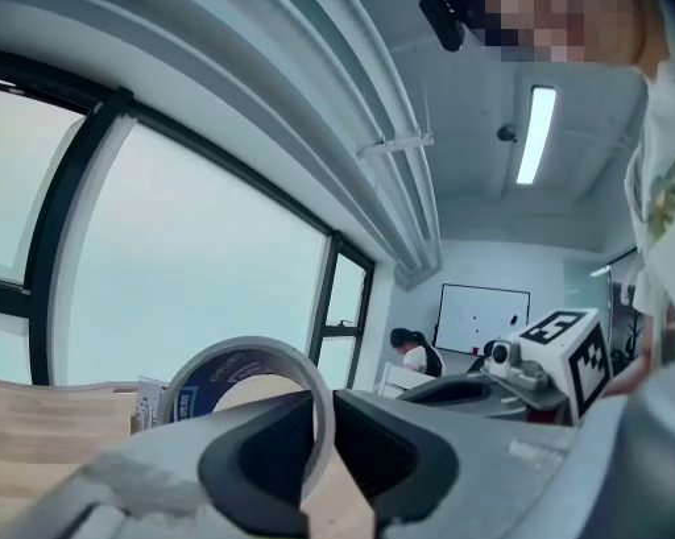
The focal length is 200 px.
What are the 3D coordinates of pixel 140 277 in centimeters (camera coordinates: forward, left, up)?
(60.5, 82.5, -1.6)

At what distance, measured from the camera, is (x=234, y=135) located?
75.0cm

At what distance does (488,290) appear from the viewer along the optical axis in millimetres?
2153

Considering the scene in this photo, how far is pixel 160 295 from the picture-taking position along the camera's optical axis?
0.679 m

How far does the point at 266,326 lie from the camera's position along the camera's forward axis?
1.217 metres

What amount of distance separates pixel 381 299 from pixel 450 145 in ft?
6.161

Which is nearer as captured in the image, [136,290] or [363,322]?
[136,290]

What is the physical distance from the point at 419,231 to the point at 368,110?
1308 millimetres

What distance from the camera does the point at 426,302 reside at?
2.640 metres

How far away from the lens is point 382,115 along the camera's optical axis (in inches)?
34.61

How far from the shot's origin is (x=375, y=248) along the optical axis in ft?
6.458

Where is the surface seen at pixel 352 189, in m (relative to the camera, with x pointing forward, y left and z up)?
(1.383, -0.114, 0.573)

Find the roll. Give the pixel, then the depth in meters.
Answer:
[241, 352], 0.104 meters

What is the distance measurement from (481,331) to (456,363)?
19.10 inches

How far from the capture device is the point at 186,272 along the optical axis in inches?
30.95

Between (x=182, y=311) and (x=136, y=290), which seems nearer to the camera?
(x=136, y=290)

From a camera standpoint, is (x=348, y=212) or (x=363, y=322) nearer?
(x=348, y=212)

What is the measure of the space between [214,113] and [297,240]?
3.091 ft
